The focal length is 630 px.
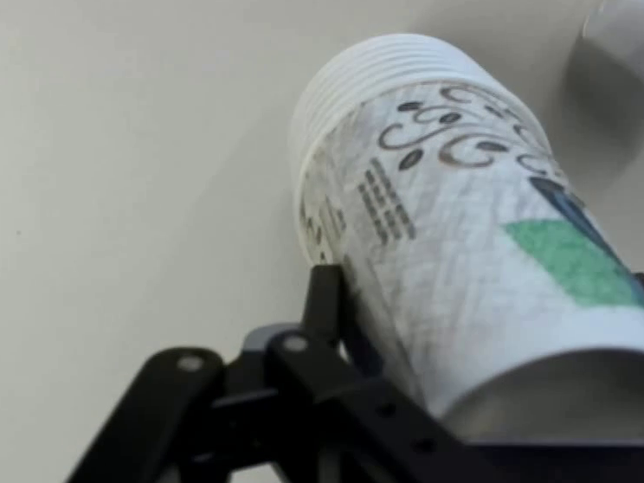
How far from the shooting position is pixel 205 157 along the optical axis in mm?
295

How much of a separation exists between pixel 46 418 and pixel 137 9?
208 millimetres

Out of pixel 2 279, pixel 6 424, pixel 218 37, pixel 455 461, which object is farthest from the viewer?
pixel 6 424

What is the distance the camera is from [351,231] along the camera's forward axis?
0.152 m

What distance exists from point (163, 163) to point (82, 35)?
0.062 metres

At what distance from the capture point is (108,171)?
292mm

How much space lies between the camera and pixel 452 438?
0.288 feet

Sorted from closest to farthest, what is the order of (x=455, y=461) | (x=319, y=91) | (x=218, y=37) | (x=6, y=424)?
(x=455, y=461)
(x=319, y=91)
(x=218, y=37)
(x=6, y=424)

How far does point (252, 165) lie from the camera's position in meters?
0.298

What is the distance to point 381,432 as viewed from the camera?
0.290ft

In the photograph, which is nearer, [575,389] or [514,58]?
[575,389]

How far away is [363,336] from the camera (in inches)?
5.30

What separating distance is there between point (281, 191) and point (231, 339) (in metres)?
0.083

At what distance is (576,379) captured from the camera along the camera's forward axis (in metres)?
0.108

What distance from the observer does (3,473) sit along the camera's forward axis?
344 mm

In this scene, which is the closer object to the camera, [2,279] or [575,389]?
[575,389]

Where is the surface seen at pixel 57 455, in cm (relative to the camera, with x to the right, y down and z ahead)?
(-13.7, 11.1, 34.1)

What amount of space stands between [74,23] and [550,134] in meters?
0.223

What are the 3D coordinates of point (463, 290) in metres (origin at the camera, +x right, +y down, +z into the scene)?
(0.026, 0.009, 0.115)

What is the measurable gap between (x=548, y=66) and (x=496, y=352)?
0.231 meters

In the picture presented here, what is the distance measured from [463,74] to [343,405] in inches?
5.26

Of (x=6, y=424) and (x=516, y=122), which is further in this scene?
(x=6, y=424)

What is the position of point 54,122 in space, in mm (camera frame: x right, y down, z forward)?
(-116, -52, 282)
